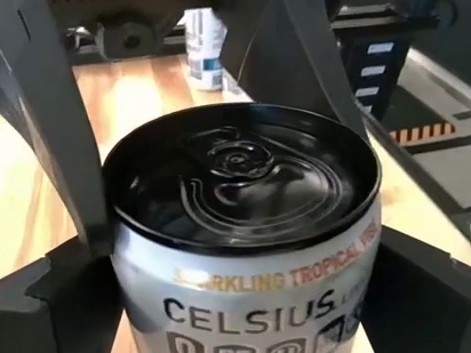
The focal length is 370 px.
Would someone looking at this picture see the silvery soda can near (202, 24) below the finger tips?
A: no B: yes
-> A
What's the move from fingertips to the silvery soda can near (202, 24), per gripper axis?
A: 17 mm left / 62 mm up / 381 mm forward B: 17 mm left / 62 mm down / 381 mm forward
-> A
